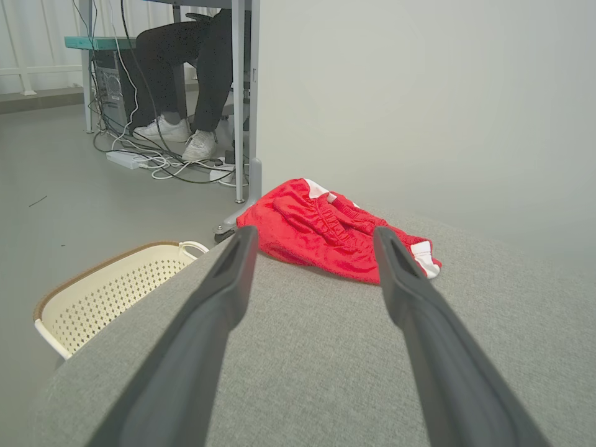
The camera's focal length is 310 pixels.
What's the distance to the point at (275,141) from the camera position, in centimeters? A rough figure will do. 94
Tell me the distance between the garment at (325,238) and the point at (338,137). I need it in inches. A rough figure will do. 20
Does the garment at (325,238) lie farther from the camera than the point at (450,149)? no
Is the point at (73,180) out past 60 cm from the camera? yes
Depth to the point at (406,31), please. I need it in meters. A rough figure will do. 0.63
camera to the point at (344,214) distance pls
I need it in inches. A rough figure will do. 18
